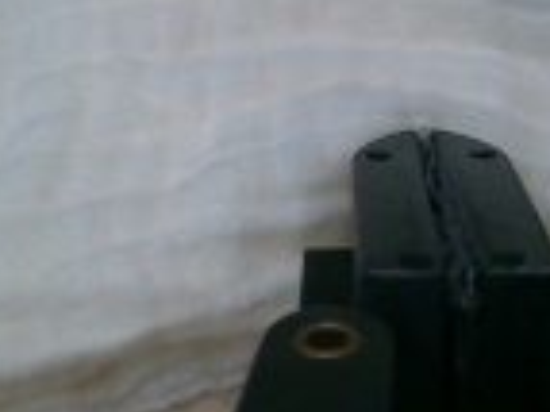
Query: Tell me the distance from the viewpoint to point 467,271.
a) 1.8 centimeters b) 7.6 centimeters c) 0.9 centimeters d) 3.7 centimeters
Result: b)
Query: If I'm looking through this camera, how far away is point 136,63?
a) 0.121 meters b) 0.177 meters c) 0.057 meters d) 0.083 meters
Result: a)
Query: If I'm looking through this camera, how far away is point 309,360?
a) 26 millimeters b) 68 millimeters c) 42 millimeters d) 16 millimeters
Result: b)
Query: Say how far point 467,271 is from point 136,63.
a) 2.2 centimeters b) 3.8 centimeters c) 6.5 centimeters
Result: c)
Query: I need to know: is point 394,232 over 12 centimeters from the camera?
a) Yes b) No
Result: b)
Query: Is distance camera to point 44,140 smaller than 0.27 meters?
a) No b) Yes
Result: b)
